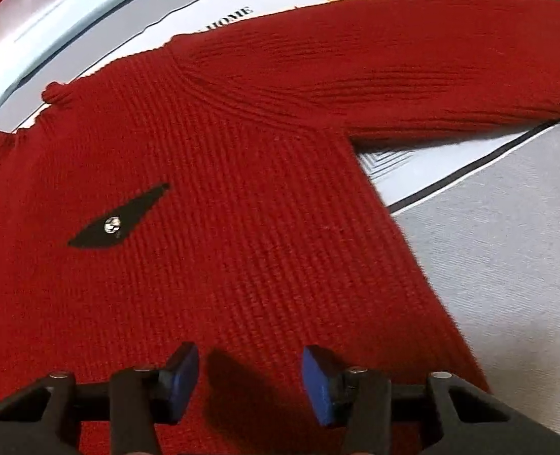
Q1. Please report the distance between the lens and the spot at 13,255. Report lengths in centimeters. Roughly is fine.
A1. 25

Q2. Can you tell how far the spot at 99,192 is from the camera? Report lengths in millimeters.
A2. 246

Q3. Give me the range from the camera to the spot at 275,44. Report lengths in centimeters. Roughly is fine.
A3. 26

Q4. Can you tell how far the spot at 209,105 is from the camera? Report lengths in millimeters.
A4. 252

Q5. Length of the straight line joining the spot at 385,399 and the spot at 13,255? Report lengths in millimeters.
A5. 290

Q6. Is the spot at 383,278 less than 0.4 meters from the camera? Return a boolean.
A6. true

